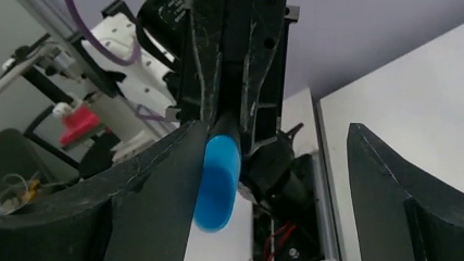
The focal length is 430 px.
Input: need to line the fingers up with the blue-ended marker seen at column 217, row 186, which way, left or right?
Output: left
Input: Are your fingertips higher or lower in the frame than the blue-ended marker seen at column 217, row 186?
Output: higher
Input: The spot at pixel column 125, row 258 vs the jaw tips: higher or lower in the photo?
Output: lower
